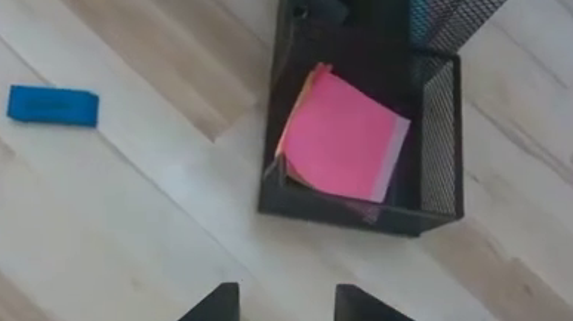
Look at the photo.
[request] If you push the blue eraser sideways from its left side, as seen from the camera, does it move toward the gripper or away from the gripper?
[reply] toward the gripper
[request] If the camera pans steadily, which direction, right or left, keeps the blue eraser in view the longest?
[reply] left
